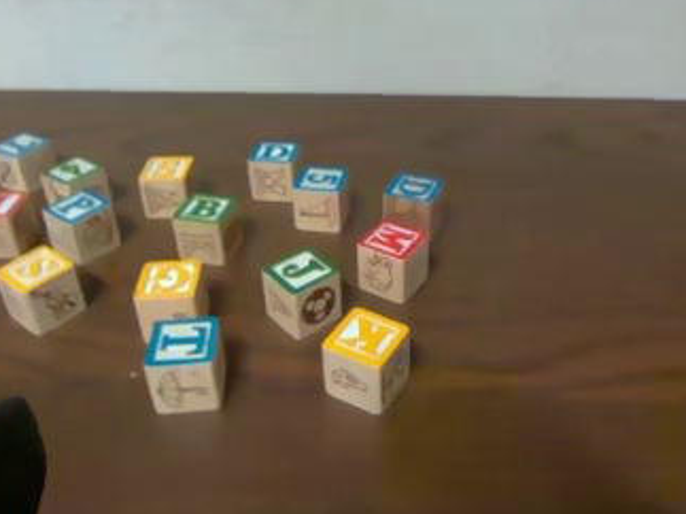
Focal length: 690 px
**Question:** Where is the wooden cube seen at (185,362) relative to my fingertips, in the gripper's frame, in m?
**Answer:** left by 0.083 metres, down by 0.116 metres and forward by 0.169 metres

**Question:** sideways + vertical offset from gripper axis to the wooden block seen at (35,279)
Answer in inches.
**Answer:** left by 6.9 inches and down by 4.3 inches

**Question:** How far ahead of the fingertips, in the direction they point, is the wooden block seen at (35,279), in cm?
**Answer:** 22.8 centimetres

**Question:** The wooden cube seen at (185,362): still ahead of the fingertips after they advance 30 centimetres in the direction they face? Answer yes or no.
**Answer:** no

